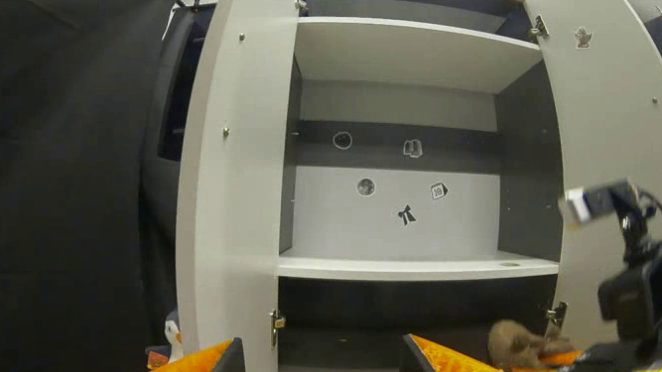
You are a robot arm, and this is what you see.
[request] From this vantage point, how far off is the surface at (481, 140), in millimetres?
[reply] Around 716 millimetres.
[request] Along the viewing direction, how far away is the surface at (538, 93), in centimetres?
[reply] Approximately 49.4 centimetres.
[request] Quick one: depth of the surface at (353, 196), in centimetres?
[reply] Its depth is about 72.1 centimetres.
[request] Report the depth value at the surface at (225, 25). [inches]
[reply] Its depth is about 8.7 inches.
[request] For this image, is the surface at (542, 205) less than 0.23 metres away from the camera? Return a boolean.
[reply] False
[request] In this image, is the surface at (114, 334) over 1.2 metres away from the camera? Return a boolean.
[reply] False
